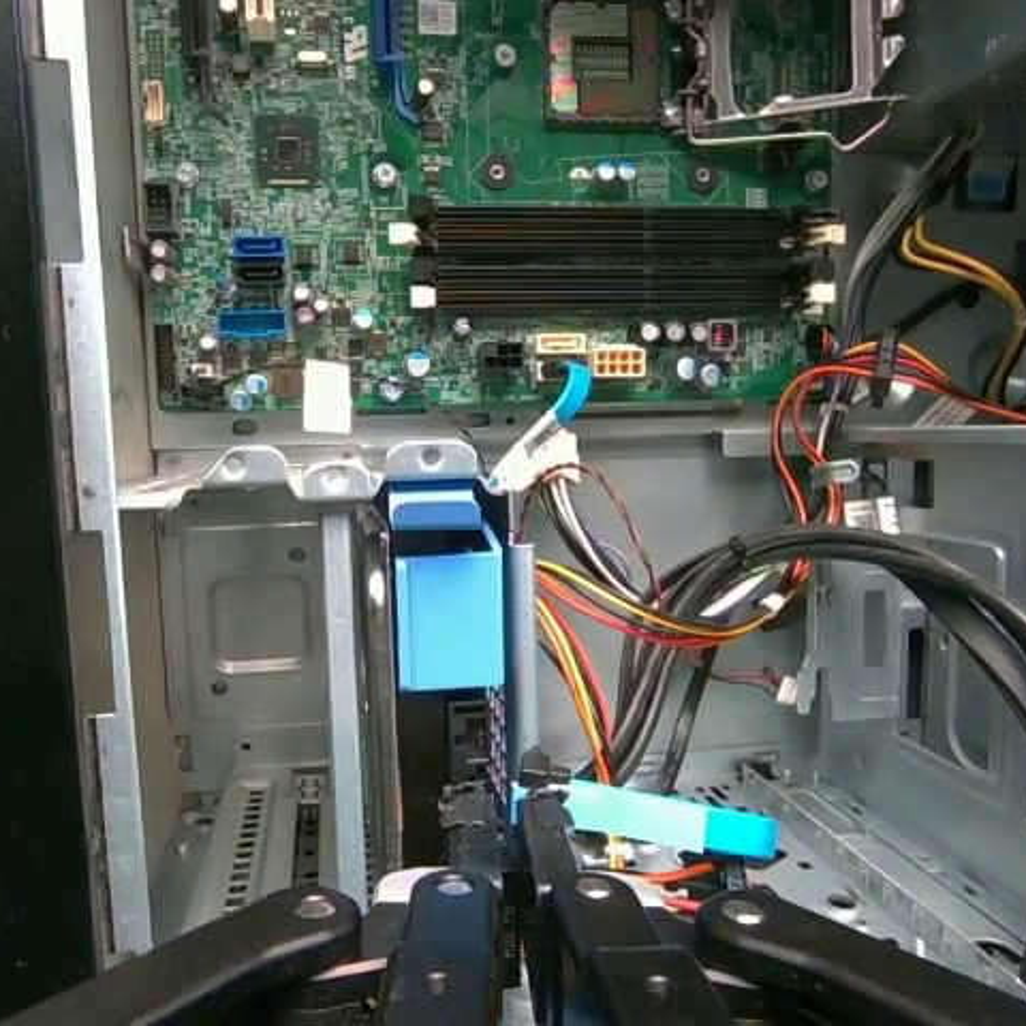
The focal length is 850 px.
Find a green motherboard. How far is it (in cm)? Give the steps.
Location: (313, 127)
Edges: (144, 206), (824, 206)
Span in pixels = 824 - 144 = 680 px
Physical span ≈ 24.8 cm
Depth = focal length * physical span / span in pixels = 850 * 24.8 / 680 = 31.0 cm
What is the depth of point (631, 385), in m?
0.318
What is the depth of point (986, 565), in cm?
25.0
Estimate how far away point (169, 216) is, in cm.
28.5
